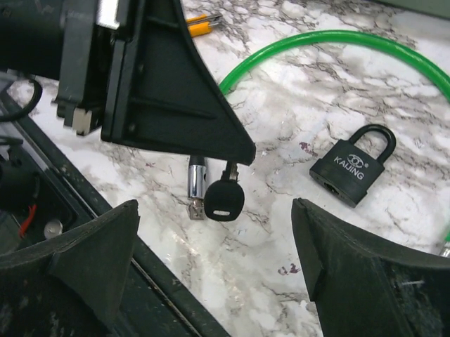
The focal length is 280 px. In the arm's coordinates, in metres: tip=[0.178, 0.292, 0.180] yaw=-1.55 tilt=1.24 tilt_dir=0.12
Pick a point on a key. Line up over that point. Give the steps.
Key: pixel (223, 196)
Going straight down, the gripper lands at: (235, 218)
Error right in the image: about -0.005 m
Error up in the image: about 0.013 m
Image right, in the arm's axes = (cos(yaw), sin(yaw)) = (cos(-1.55), sin(-1.55)) = (0.021, -1.000)
Image up, in the arm's axes = (-sin(yaw), cos(yaw)) = (1.000, 0.021)
Move = error right * image right + error up * image up = -0.005 * (0.021, -1.000) + 0.013 * (1.000, 0.021) = (0.013, 0.005) m
Goal = tip + move = (0.178, 0.292) + (0.013, 0.005) = (0.191, 0.297) m
Length of the move = sqrt(0.013^2 + 0.005^2) = 0.014 m
Lined up already (within 0.02 m)? 0.014 < 0.02, so yes
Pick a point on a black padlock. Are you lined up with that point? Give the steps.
Black padlock: pixel (346, 171)
Going straight down, the gripper lands at: (235, 218)
Error right in the image: about 0.085 m
Error up in the image: about 0.058 m
Image right, in the arm's axes = (cos(yaw), sin(yaw)) = (cos(-1.55), sin(-1.55)) = (0.021, -1.000)
Image up, in the arm's axes = (-sin(yaw), cos(yaw)) = (1.000, 0.021)
Move = error right * image right + error up * image up = 0.085 * (0.021, -1.000) + 0.058 * (1.000, 0.021) = (0.060, -0.084) m
Goal = tip + move = (0.178, 0.292) + (0.060, -0.084) = (0.238, 0.208) m
Length of the move = sqrt(0.060^2 + (-0.084)^2) = 0.103 m
Lined up (within 0.02 m)? 0.103 >= 0.02, so no
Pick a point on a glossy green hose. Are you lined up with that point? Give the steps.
Glossy green hose: pixel (419, 62)
Going straight down, the gripper lands at: (235, 218)
Error right in the image: about 0.181 m
Error up in the image: about 0.180 m
Image right, in the arm's axes = (cos(yaw), sin(yaw)) = (cos(-1.55), sin(-1.55)) = (0.021, -1.000)
Image up, in the arm's axes = (-sin(yaw), cos(yaw)) = (1.000, 0.021)
Move = error right * image right + error up * image up = 0.181 * (0.021, -1.000) + 0.180 * (1.000, 0.021) = (0.184, -0.177) m
Goal = tip + move = (0.178, 0.292) + (0.184, -0.177) = (0.362, 0.115) m
Length of the move = sqrt(0.184^2 + (-0.177)^2) = 0.255 m
Lined up (within 0.02 m)? 0.255 >= 0.02, so no
